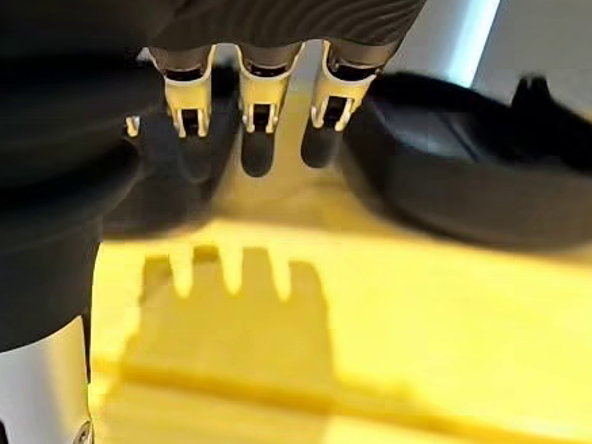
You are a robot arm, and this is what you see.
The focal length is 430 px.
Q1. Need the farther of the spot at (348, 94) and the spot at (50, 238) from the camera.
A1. spot at (348, 94)

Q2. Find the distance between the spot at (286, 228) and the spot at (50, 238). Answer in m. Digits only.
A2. 0.185

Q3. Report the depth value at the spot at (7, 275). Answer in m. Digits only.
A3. 0.056

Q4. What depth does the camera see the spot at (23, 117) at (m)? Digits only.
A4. 0.044

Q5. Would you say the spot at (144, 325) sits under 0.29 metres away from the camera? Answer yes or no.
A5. yes

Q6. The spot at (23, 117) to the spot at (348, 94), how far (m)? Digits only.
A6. 0.116

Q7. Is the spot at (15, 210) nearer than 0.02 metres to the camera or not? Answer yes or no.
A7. no

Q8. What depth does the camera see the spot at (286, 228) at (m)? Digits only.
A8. 0.239

